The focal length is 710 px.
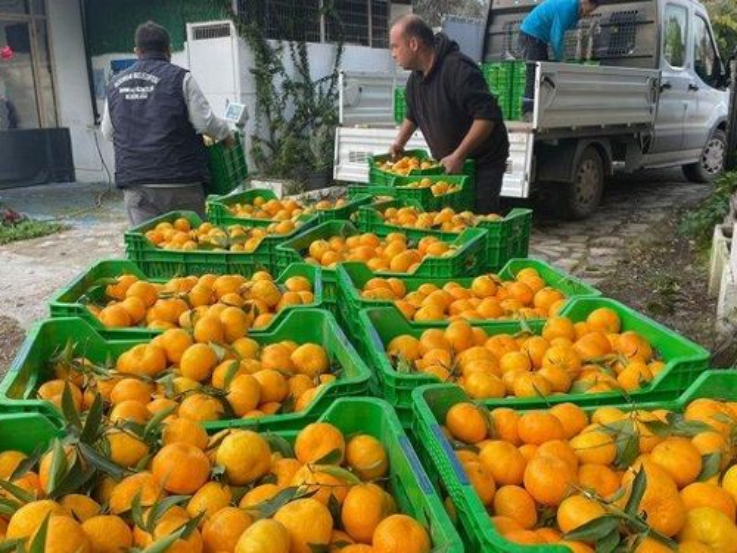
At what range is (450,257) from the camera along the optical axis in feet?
10.2

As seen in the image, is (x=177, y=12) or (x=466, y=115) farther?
(x=177, y=12)

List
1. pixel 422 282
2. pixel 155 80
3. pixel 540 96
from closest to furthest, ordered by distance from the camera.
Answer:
1. pixel 422 282
2. pixel 155 80
3. pixel 540 96

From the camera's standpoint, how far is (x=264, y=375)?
2045 millimetres

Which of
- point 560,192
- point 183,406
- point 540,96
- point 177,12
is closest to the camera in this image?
point 183,406

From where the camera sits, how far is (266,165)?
36.0 feet

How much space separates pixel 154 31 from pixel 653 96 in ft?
22.4

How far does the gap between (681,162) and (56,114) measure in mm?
10340

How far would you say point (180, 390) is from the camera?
2.02m

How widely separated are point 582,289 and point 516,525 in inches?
61.7

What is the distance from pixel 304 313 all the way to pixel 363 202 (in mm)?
2073

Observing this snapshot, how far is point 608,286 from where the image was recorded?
6.17 m

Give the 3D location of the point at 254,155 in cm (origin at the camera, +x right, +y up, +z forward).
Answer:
(-176, 186, 1092)

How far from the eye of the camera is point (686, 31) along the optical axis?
9601mm

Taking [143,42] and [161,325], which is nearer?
[161,325]

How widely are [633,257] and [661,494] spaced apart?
239 inches

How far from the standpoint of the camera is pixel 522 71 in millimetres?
7368

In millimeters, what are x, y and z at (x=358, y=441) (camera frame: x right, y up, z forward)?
(-23, -387, 1668)

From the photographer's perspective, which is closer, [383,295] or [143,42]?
[383,295]

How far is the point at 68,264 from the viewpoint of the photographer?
7321mm

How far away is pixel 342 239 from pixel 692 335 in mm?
2810

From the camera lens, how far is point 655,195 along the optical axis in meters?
10.8

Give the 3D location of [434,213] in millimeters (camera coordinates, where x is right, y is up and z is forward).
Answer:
(387, 375, 4216)
